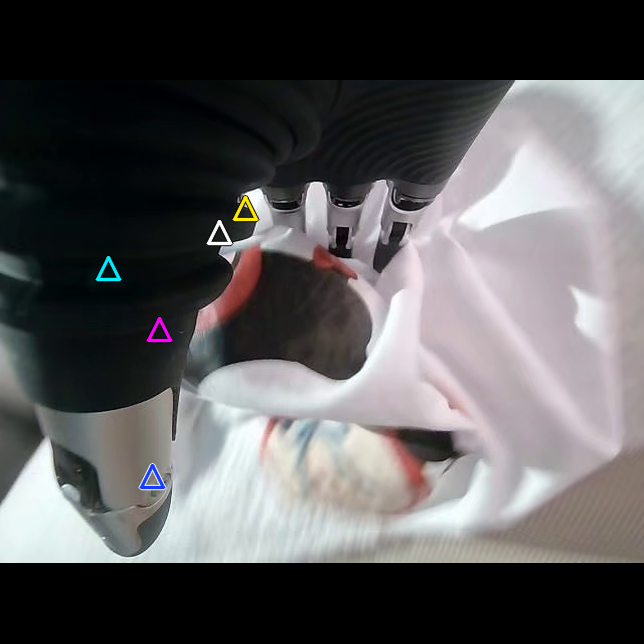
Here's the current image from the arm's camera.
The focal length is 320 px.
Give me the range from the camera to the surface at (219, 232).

Depth: 6.1 centimetres.

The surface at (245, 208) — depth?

The camera is 6.6 centimetres from the surface at (245, 208).

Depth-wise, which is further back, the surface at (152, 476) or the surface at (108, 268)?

The farther one is the surface at (152, 476).

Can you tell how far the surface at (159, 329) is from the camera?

Approximately 6.4 centimetres.

